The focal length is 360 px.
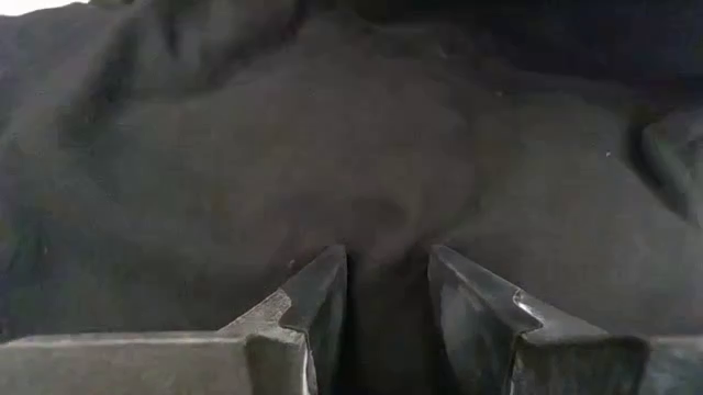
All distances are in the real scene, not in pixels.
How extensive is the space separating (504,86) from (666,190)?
0.065m

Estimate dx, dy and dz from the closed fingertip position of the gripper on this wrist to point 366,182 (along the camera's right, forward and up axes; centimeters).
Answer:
(-0.6, 1.4, 2.6)

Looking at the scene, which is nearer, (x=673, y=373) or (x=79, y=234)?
(x=673, y=373)

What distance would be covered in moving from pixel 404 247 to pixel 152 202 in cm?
9.0

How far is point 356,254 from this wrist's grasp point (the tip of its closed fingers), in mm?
10

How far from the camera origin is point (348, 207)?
120mm

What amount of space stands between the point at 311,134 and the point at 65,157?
94 mm

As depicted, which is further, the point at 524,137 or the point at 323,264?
the point at 524,137

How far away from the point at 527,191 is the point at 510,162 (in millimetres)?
12

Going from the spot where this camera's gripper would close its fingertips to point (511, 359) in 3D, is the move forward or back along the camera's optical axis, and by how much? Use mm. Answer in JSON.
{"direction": "back", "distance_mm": 49}

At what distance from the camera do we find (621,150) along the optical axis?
12.5 centimetres

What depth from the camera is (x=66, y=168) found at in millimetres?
132

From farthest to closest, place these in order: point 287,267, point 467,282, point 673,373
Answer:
point 287,267
point 467,282
point 673,373

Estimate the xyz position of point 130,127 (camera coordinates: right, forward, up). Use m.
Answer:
(-0.089, 0.140, 0.029)

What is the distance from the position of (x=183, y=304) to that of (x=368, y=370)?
0.062m

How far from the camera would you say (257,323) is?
0.202 ft

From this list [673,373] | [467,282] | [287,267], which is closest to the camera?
[673,373]

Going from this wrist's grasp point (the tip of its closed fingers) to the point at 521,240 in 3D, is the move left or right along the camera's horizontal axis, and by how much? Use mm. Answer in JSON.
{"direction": "right", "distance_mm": 43}

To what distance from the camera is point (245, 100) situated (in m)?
0.140

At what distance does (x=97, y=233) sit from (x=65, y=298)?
2.3cm

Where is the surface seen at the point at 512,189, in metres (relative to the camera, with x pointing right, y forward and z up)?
(0.053, 0.120, 0.004)

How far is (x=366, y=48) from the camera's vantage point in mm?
149

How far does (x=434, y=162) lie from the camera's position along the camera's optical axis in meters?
0.124

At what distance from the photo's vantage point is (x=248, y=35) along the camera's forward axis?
14.7 cm

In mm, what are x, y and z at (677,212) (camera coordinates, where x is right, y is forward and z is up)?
(105, 115, -4)

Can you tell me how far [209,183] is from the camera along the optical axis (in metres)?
0.127

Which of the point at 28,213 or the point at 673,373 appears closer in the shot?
the point at 673,373
